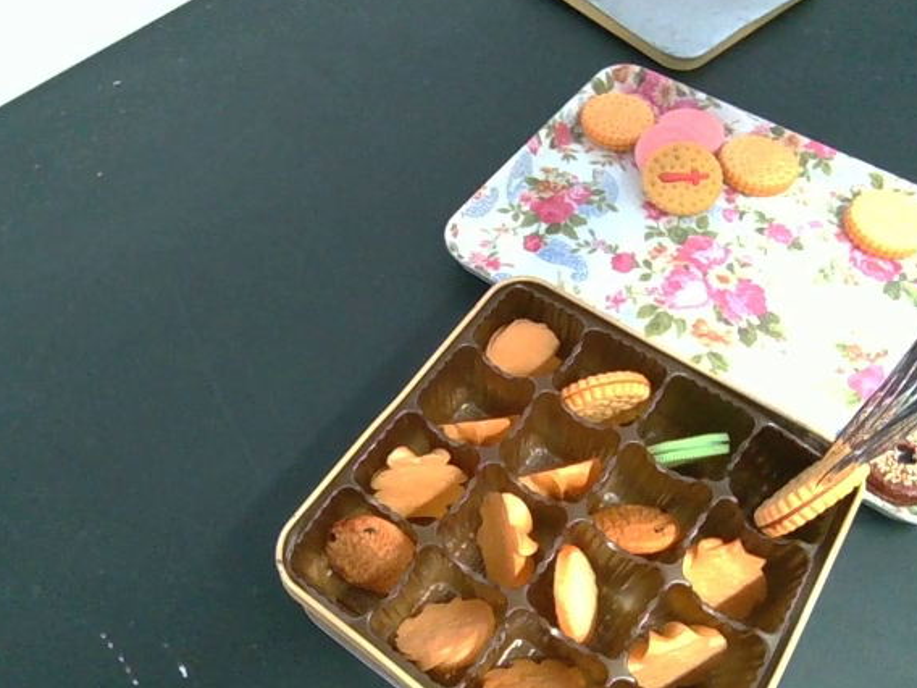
To hide the round orange cookie seen at (680, 175), which half of the photo should you cover, the left or right? Answer: right
Which half of the picture would contain the part of the floral tray seen at (724, 281), left or right, after a flip that keeps the left and right edges where they are? Answer: right
After flipping this image so left swaps with right, is the round golden cookie seen at (761, 167) on the left or right? Answer: left
